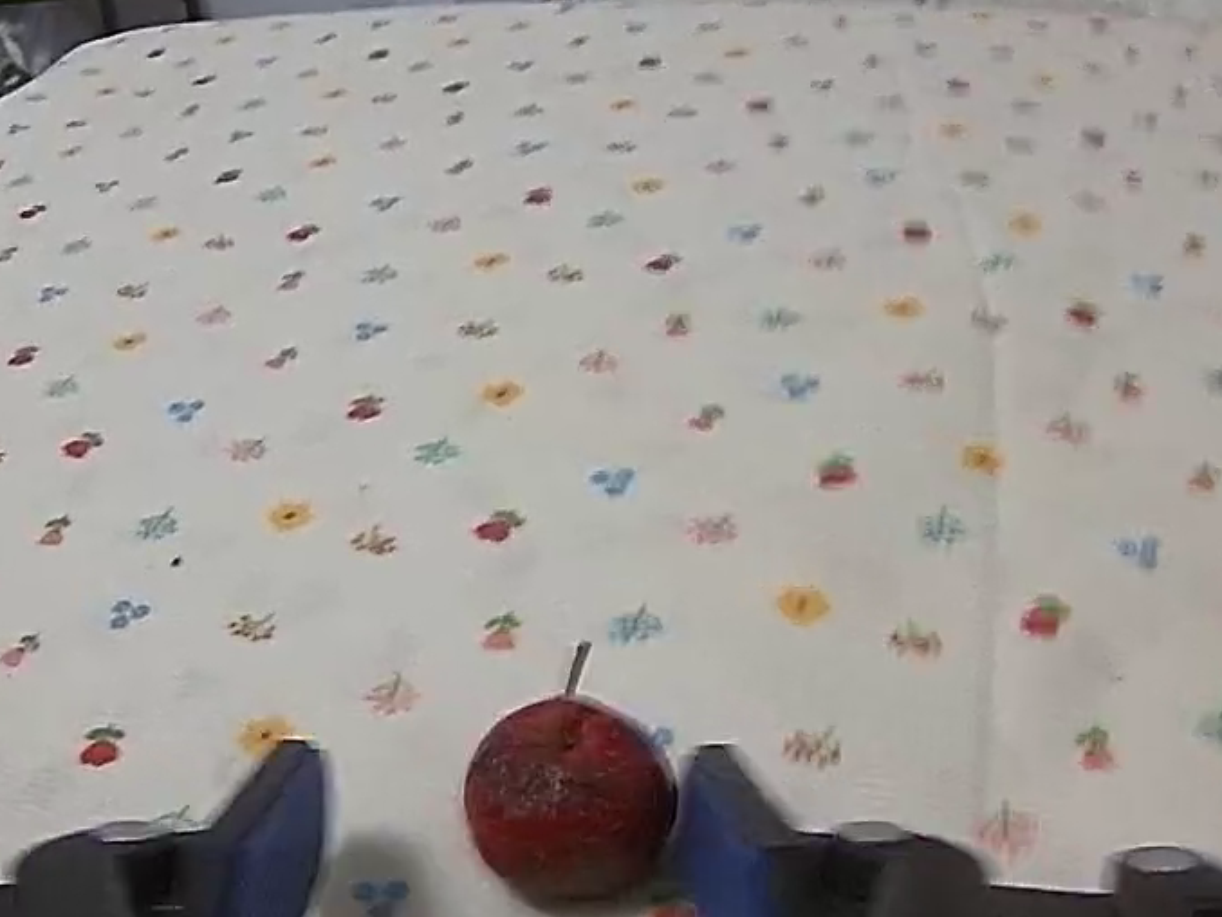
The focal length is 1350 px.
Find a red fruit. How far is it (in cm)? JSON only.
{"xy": [569, 795], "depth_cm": 15.7}
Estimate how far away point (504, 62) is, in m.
0.39
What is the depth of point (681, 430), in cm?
23.8
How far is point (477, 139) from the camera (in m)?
0.35
